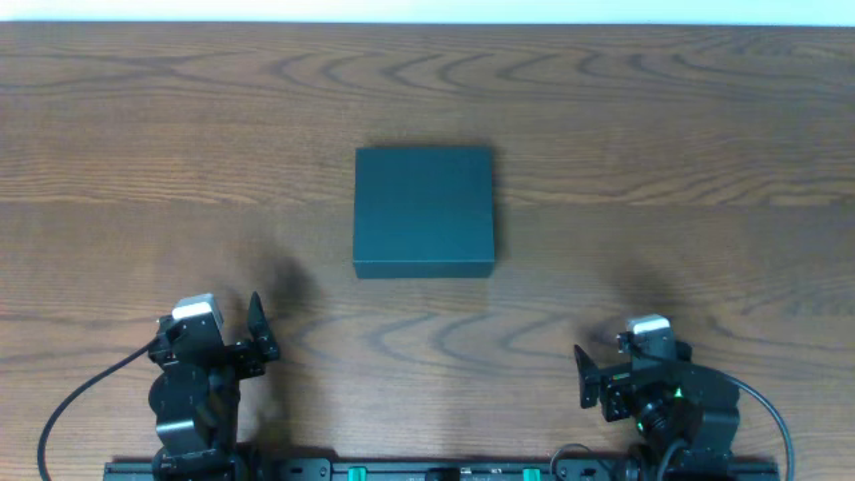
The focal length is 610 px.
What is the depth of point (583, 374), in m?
0.728
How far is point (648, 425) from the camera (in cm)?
68.7
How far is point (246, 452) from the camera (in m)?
0.692
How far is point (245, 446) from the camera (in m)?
0.700
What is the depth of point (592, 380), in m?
0.728
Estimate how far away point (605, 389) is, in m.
0.715
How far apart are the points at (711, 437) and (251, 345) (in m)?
0.494
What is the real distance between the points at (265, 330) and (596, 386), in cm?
40.1
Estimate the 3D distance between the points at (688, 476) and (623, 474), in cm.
10.2
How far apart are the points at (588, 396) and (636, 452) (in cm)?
8.1
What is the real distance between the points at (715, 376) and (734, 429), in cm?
5.7
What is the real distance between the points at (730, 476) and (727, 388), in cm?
9.2
